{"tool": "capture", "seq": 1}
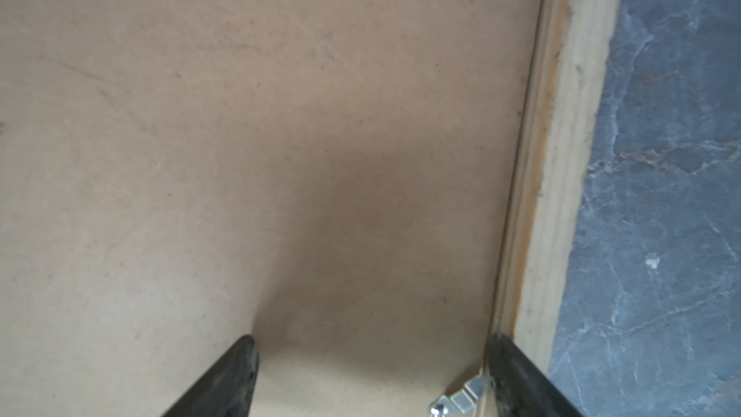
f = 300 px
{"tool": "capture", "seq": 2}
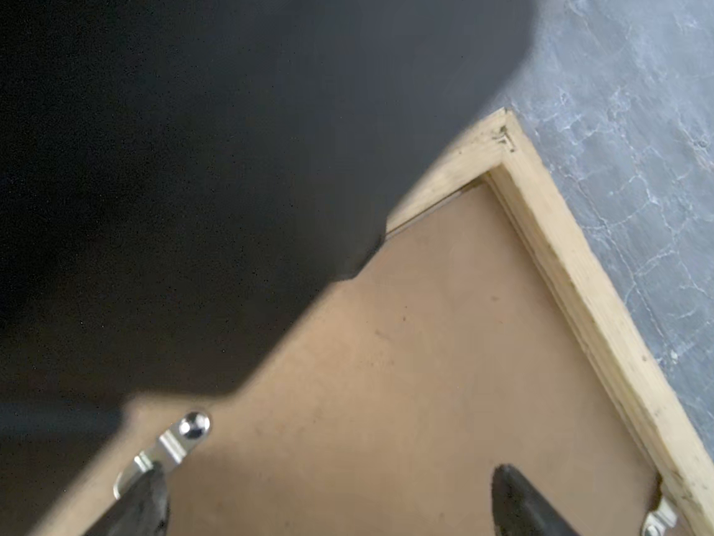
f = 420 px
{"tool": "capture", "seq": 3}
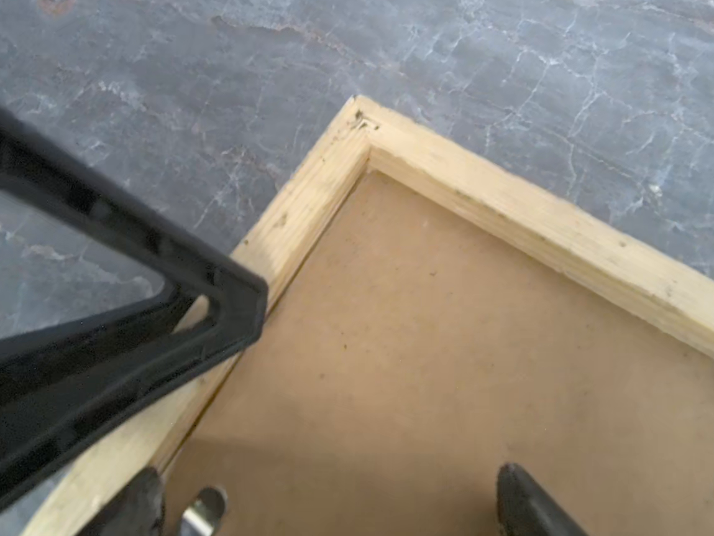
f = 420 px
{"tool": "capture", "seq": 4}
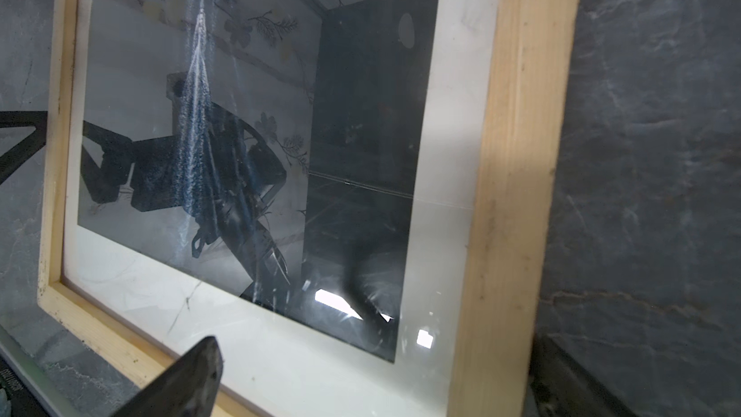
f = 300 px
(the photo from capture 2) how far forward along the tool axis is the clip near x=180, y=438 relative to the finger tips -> 15 millimetres
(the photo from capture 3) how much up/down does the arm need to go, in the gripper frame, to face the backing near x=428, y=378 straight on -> Up 10 millimetres
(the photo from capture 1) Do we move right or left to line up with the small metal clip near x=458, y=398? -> Right
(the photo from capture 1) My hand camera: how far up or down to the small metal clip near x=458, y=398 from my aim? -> Down 29 millimetres
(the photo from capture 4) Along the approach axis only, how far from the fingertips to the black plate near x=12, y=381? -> 129 millimetres
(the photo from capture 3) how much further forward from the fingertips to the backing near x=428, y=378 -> 23 millimetres
